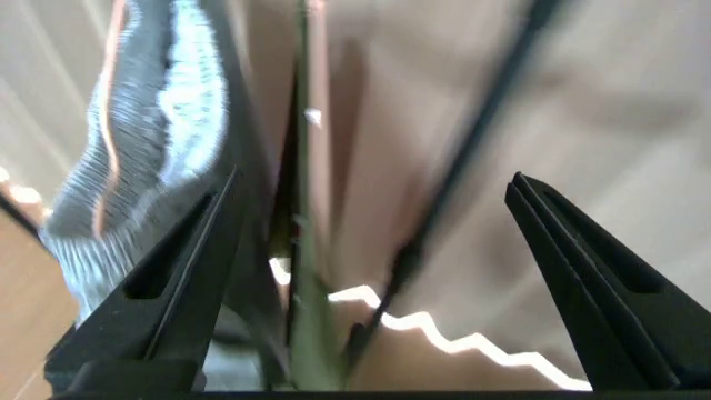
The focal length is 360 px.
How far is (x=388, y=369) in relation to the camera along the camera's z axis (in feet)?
3.240

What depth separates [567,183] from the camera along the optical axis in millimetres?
512

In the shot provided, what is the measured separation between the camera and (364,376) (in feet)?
3.170
